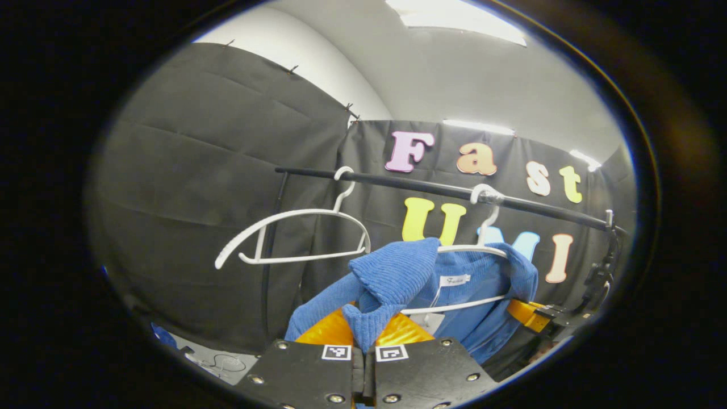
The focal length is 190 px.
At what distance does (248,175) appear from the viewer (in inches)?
30.63

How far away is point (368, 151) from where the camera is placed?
117.5 cm

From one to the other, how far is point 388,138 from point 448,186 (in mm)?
1045

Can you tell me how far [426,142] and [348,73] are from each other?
5.020ft

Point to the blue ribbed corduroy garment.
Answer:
(397, 272)

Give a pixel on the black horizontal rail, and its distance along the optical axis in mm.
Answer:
(431, 188), 267 mm

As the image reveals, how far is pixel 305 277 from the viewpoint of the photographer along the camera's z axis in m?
0.987

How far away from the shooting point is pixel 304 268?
3.335ft

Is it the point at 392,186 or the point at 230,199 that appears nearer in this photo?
the point at 392,186

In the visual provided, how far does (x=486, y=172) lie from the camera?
2.819 feet

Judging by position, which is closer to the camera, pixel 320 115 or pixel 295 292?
pixel 295 292

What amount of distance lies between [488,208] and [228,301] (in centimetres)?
151.4

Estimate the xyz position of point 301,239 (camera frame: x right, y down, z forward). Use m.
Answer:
(-0.366, 0.216, 1.006)

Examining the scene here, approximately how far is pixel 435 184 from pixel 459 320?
0.723ft

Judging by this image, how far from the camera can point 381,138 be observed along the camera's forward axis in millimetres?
1187

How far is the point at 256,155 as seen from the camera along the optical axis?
806 mm

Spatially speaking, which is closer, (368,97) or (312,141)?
(312,141)

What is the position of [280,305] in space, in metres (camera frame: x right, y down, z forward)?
(-0.507, 0.683, 0.864)

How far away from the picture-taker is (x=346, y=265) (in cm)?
93.0

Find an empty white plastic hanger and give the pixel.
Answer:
(295, 236)

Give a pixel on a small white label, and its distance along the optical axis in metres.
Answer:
(455, 280), 0.182 metres
